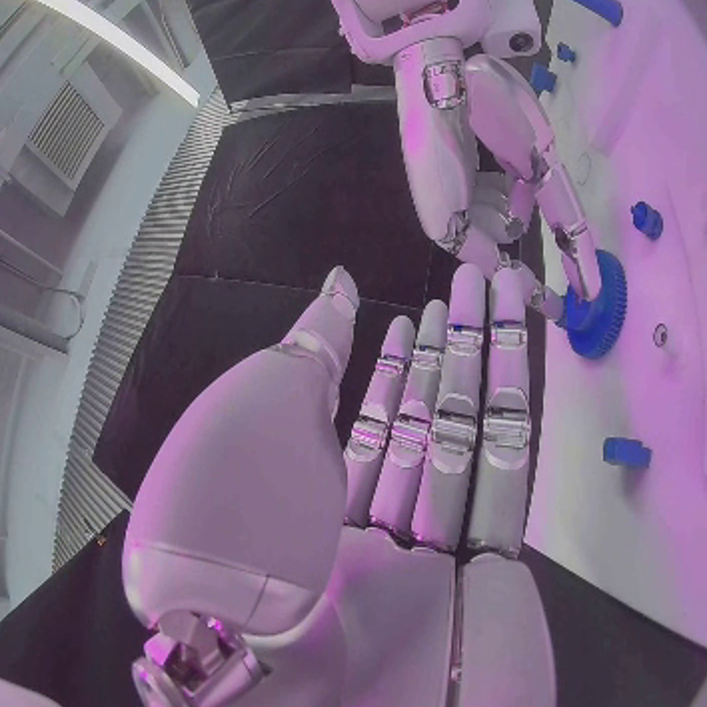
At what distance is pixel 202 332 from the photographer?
855 mm

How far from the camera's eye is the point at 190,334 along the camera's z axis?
86.2 cm

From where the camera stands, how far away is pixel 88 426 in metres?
0.883

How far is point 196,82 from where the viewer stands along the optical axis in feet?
4.541

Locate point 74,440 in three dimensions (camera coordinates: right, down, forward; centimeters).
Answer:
(-143.6, 35.2, 88.1)

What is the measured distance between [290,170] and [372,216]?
39.4cm

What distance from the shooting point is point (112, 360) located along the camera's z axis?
3.092 ft

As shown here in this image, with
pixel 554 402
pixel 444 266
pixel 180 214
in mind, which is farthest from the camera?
pixel 180 214

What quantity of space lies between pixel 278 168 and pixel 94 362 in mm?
1208

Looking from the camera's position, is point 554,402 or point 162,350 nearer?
point 554,402

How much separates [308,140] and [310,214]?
0.337 m

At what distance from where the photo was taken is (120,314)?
1001 millimetres

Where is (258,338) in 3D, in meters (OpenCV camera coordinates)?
(-0.299, -0.040, 0.814)

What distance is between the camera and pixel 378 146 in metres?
0.923

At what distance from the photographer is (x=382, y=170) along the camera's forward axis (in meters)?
0.888

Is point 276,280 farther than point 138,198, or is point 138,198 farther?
point 138,198

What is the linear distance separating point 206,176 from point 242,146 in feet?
0.693

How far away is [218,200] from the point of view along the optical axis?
1011 mm

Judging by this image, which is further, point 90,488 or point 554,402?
point 90,488

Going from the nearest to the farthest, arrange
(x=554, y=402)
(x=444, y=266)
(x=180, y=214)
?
1. (x=554, y=402)
2. (x=444, y=266)
3. (x=180, y=214)

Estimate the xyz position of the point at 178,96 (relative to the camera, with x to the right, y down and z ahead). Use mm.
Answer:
(-1185, -1526, 1349)

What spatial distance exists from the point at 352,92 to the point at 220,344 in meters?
1.069

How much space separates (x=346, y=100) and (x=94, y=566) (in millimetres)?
1704
